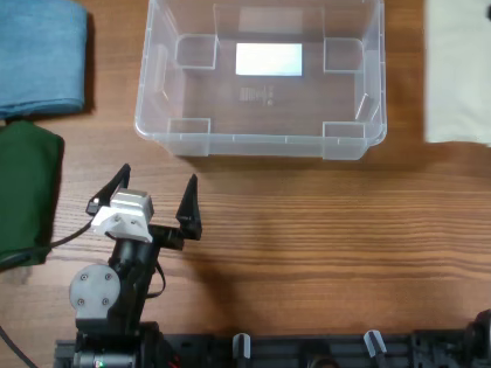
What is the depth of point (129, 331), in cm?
62.3
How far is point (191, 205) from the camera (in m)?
0.70
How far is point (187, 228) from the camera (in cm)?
70.1
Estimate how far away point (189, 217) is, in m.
0.69
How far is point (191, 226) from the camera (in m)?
0.70
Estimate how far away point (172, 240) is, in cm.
68.0
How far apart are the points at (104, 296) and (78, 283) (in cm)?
3.3
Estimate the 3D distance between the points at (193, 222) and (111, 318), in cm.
15.6
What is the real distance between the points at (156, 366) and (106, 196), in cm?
23.3
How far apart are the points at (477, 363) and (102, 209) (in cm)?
54.8
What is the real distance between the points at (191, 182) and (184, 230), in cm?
6.6
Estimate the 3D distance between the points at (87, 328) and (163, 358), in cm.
16.6
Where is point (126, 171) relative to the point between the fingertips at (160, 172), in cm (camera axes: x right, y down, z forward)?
-4.9, -0.2, 0.4
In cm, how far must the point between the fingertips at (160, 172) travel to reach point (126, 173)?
4.9
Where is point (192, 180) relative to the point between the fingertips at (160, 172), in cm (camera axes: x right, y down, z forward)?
4.8, 1.1, -1.8
